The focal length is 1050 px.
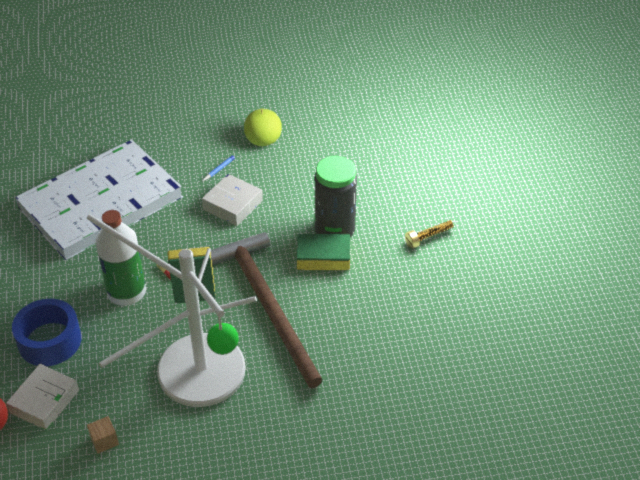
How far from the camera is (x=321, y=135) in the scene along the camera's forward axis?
2.07m

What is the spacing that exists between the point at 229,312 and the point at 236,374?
0.459 feet

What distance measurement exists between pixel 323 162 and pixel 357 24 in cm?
63.9

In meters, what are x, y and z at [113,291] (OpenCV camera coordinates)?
(-0.343, 0.086, 1.746)

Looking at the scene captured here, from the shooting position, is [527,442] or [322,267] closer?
[527,442]

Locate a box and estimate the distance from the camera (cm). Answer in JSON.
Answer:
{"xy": [42, 396], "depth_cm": 160.7}

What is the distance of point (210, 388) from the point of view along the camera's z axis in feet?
5.36

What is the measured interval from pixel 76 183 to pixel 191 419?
55.7 centimetres

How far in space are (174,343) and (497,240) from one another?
0.60m

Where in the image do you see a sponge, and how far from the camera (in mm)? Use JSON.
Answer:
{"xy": [323, 252], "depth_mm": 1809}

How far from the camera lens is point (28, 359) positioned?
1.68 metres

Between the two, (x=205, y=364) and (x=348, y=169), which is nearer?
(x=205, y=364)

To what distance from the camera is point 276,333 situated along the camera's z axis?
1.73 m

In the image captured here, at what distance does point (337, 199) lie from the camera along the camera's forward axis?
1.78 metres

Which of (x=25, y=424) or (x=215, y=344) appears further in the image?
(x=25, y=424)

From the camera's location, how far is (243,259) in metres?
1.81

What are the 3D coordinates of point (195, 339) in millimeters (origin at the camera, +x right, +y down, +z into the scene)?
(-189, 151, 1598)

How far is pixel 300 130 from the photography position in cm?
207.8

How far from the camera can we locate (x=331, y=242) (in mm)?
1826
